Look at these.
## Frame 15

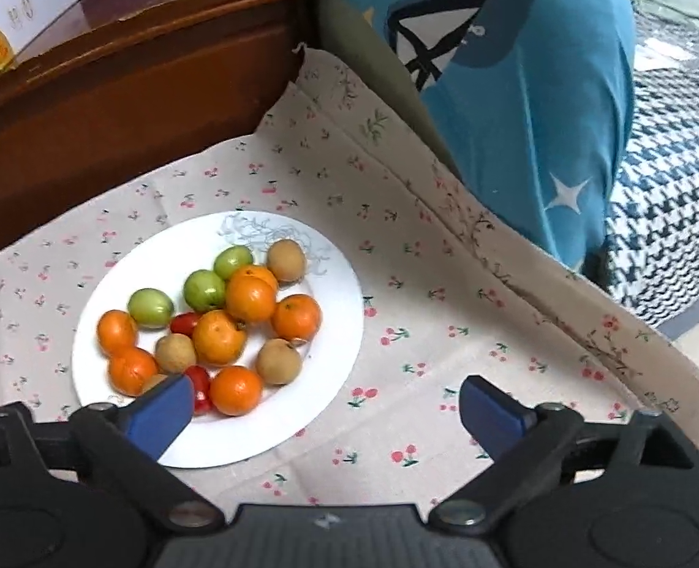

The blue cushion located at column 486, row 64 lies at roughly 0.197 meters from the camera.
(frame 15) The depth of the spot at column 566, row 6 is 0.149 meters.
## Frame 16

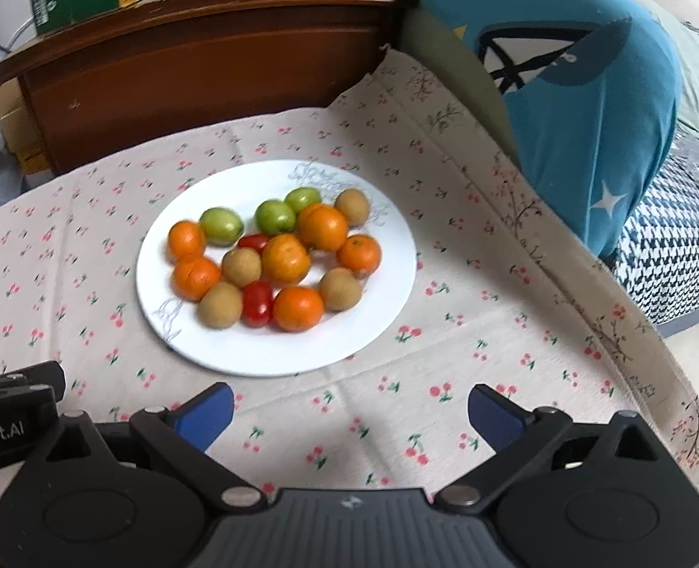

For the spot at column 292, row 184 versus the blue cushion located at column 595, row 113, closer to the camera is the blue cushion located at column 595, row 113.
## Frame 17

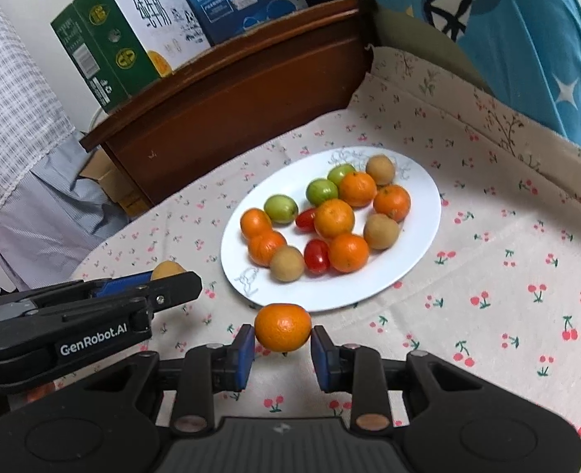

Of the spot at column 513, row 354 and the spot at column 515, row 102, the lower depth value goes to the spot at column 513, row 354.
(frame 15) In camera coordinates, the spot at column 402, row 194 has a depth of 0.331 meters.
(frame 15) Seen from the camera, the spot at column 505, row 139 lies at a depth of 0.208 meters.
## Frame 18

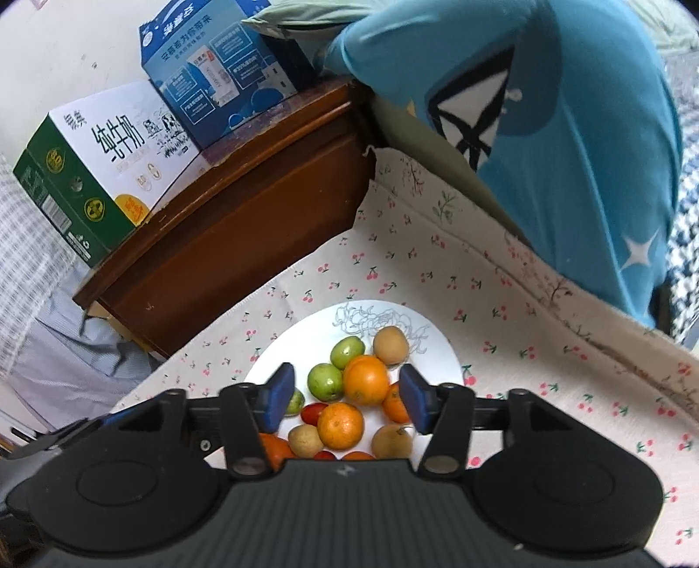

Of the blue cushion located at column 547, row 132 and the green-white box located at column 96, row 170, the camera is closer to the blue cushion.
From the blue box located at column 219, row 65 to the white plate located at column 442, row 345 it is 0.536 meters.
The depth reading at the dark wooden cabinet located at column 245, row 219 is 0.377 meters.
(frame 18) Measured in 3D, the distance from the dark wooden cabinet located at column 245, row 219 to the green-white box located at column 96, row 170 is 0.204 meters.
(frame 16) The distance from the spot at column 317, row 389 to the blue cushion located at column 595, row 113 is 0.232 meters.
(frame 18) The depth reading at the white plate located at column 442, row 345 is 0.234 meters.
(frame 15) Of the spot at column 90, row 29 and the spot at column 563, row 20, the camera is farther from the spot at column 90, row 29.
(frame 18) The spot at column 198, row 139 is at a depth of 0.535 meters.
